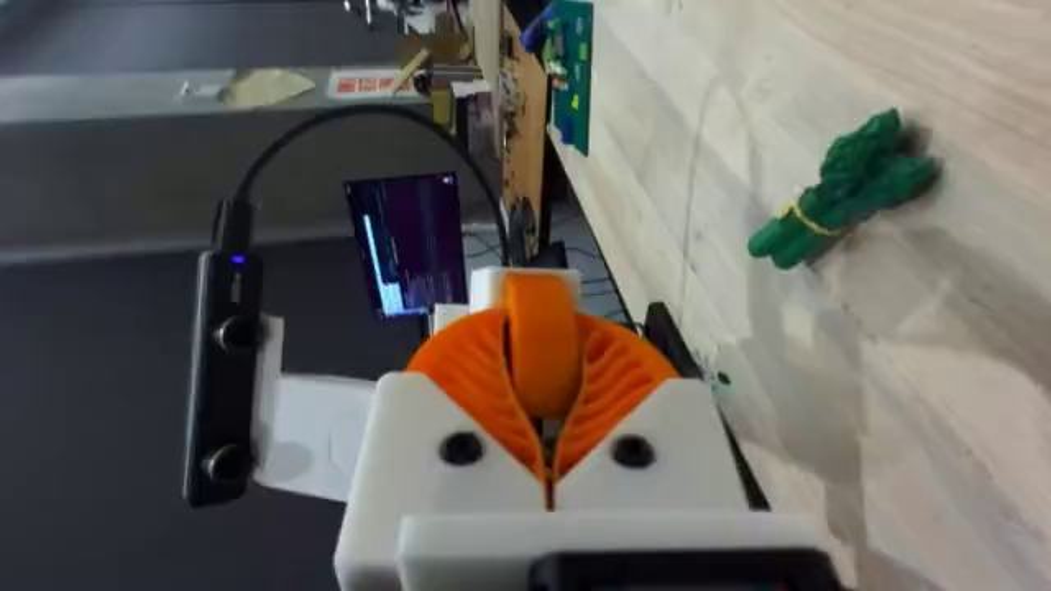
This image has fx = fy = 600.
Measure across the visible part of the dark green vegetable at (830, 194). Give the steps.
Real size ≈ 9.1 cm
Opposite edges: (747, 245), (923, 139)
Apparent size = √((923 - 747)² + (245 - 139)²) = 205 px
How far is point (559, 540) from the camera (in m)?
0.10
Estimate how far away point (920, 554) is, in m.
0.25
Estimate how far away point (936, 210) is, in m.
0.22
